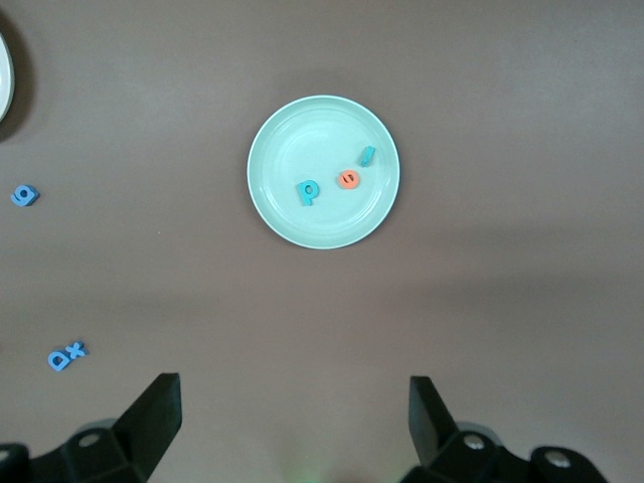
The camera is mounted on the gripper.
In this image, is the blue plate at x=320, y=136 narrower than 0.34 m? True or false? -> true
